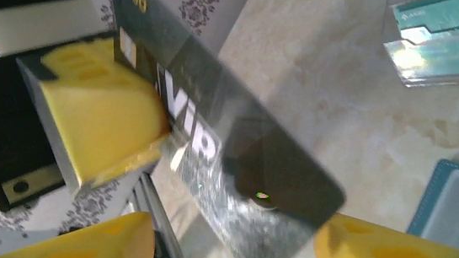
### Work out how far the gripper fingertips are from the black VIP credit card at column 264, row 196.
1.0 inches from the fingertips.

